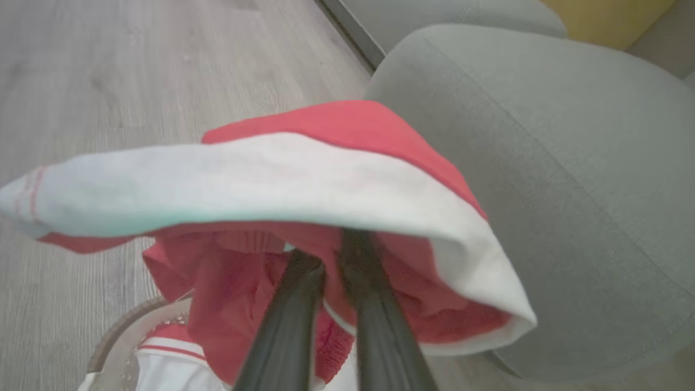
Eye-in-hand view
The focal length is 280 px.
(1) Out of the spot at x=280, y=62 and the spot at x=529, y=366, which one is the farther away?
Solution: spot at x=280, y=62
(2) Straight-line distance, the spot at x=600, y=248 to the spot at x=115, y=383 in cm?
Solution: 50.6
(3) Checking: how far is the spot at x=79, y=147 from my camera right now in cm?
Solution: 50.7
(4) What is the depth value of the spot at x=115, y=383 in cm?
Solution: 25.7
(5) What's the camera's distance to the spot at x=600, y=248 in cm?
Solution: 28.9
(6) Guess how far the spot at x=87, y=54 is from the lens. [cm]
Solution: 65.1
